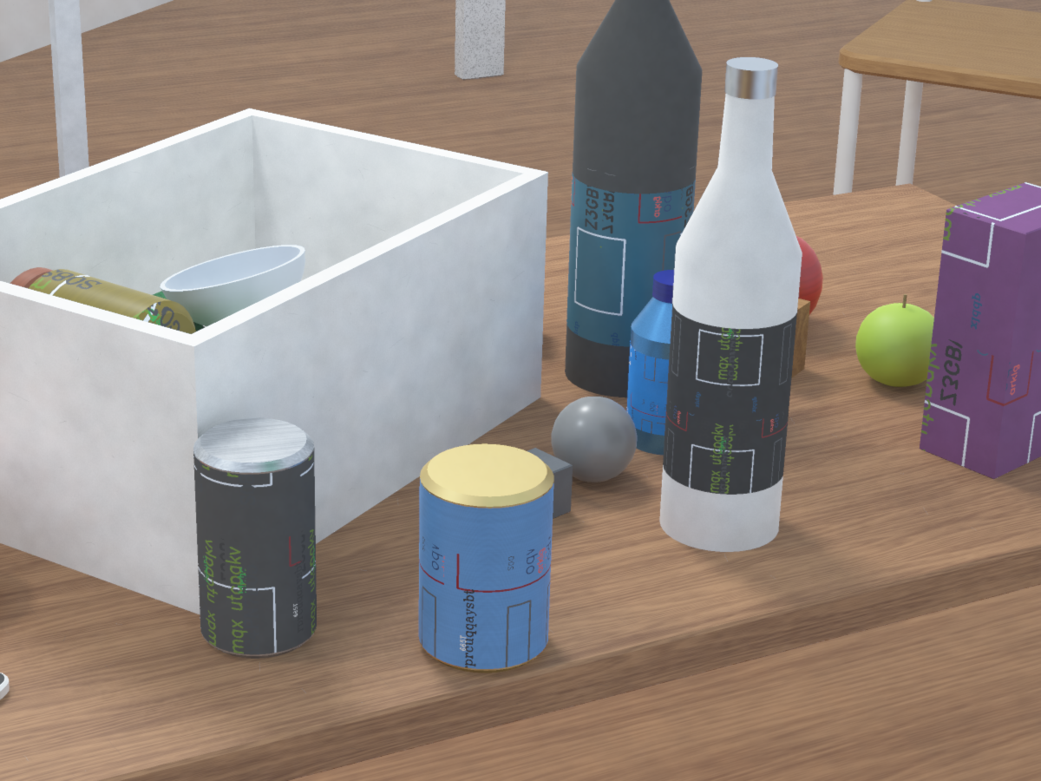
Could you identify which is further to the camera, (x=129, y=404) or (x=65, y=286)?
(x=65, y=286)

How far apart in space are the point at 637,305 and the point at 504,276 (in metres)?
0.11

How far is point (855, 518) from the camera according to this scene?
1.36 meters

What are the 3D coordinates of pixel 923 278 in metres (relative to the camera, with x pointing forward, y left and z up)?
(1.766, -0.338, 0.093)

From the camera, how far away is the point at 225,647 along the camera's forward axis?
1.18 metres

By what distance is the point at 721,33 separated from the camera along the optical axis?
510.4 centimetres

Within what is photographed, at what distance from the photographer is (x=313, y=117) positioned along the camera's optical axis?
14.332ft

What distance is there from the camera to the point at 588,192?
147.9cm

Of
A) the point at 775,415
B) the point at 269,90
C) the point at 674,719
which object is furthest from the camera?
the point at 269,90

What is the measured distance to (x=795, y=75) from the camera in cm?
477.2

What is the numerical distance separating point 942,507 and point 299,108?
126.12 inches

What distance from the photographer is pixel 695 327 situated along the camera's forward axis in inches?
49.76

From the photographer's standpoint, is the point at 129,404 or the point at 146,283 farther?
the point at 146,283

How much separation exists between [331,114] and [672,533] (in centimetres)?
317.7

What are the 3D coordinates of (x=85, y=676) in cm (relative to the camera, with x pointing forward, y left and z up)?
(116.1, 24.0, -15.7)

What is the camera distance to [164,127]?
14.022ft

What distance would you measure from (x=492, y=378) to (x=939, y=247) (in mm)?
556

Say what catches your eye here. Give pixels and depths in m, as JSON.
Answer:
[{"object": "can", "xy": [256, 536], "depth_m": 1.148}, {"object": "bottle", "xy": [732, 337], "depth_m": 1.256}]
